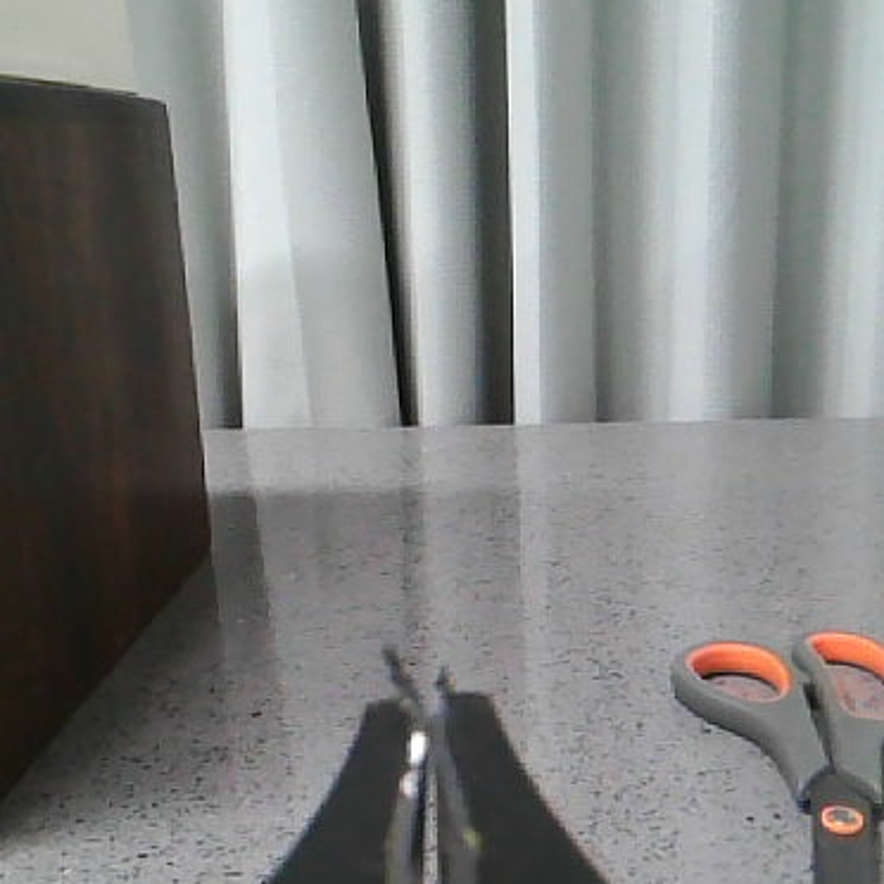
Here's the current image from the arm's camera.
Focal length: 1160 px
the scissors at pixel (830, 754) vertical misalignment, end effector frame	Down 126 mm.
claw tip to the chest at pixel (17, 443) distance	269 mm.
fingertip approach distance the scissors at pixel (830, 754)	187 mm.
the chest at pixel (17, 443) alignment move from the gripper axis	Left 121 mm, down 47 mm.
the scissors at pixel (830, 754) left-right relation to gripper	Right.
